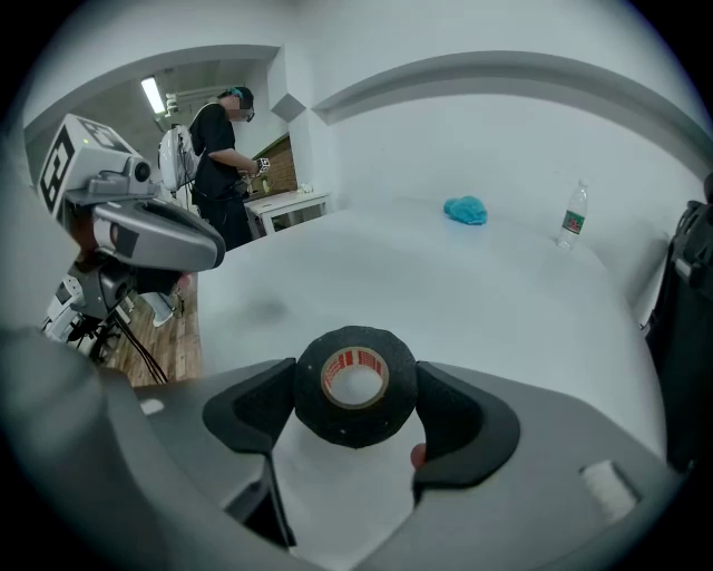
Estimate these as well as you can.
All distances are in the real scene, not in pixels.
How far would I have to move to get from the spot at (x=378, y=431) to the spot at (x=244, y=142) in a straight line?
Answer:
421.6 cm
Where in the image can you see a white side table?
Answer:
(x=283, y=206)
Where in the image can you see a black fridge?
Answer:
I can't find the black fridge in this picture.
